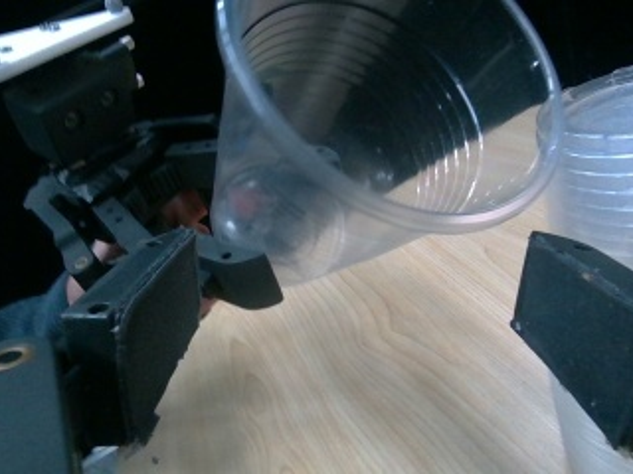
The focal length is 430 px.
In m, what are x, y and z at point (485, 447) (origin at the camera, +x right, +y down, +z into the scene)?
(0.094, 0.117, 0.238)

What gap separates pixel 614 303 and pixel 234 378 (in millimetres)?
338

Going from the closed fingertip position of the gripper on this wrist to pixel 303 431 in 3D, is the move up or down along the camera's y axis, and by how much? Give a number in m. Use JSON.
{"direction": "down", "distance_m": 0.128}

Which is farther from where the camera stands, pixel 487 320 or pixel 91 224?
pixel 487 320

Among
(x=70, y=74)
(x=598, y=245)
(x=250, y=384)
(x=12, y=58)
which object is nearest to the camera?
(x=598, y=245)

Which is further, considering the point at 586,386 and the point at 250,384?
the point at 250,384

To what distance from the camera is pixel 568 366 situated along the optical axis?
8.3 cm

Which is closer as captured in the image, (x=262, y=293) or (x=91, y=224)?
(x=262, y=293)

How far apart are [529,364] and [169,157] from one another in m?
0.243

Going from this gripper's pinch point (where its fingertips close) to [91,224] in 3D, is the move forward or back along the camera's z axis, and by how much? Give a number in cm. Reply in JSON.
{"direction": "forward", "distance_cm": 6.9}

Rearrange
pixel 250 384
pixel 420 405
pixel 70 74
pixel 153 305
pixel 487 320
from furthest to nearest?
pixel 250 384
pixel 487 320
pixel 420 405
pixel 70 74
pixel 153 305

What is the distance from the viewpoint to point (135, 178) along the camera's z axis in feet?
0.630

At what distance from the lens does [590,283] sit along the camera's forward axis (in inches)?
3.00

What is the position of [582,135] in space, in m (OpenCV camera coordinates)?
(0.070, -0.027, 0.112)

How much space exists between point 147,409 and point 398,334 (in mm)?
281

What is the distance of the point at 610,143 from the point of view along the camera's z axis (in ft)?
0.350

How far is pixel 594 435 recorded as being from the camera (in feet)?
0.544

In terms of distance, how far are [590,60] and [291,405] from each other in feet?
4.550

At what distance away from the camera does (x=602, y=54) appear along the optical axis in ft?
3.974

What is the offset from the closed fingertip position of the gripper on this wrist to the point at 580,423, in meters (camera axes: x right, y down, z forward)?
(0.096, 0.068, 0.058)

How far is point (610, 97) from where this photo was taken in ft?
0.400

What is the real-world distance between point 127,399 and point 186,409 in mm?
327

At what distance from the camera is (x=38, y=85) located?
169 mm

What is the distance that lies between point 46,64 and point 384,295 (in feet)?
0.954

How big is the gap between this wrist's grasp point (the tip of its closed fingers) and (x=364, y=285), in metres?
0.291

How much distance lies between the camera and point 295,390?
1.078ft

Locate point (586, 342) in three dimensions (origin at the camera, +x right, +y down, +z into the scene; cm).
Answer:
(4.9, 1.9, 7.7)
